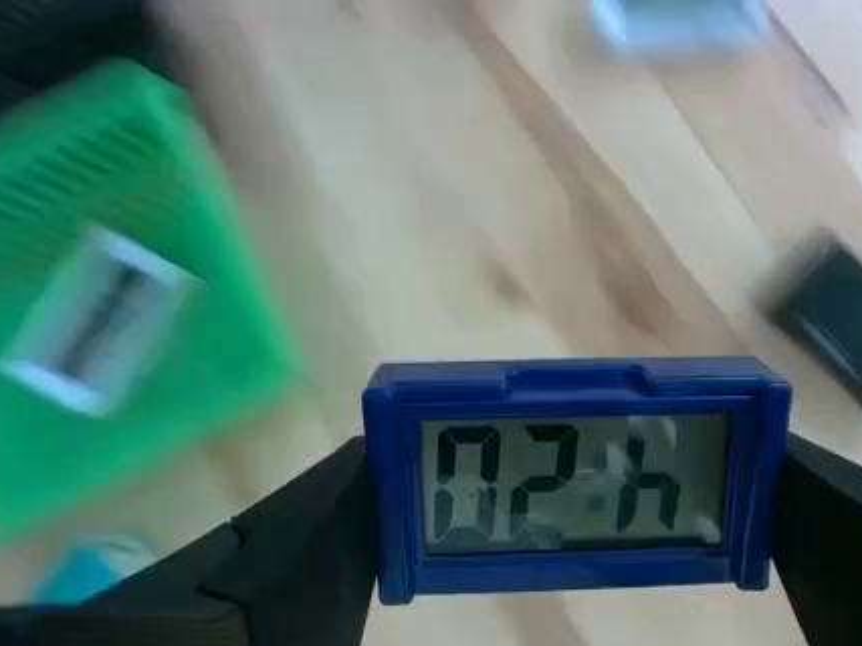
Dragging both straight at the camera, does the blue digital clock reach it after the small black block @ (836, 311)? Return JSON.
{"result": "no"}
Putting the blue digital clock and the small black block @ (836, 311) in a lunchbox without changing their sideways order in the image, on which side does the blue digital clock end up: right or left? Return JSON.
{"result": "left"}
Which is safer from a crop that removes the bottom part of the photo, the small black block @ (836, 311) or the blue digital clock? Return JSON.
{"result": "the small black block"}
From the camera's view, to catch the small black block @ (836, 311) before it topples sideways into the blue digital clock, put the support on its left or right side? Return JSON.
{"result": "left"}
Would the small black block @ (836, 311) need a longer hook than the blue digital clock to pull it in to the camera? Return JSON.
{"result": "yes"}
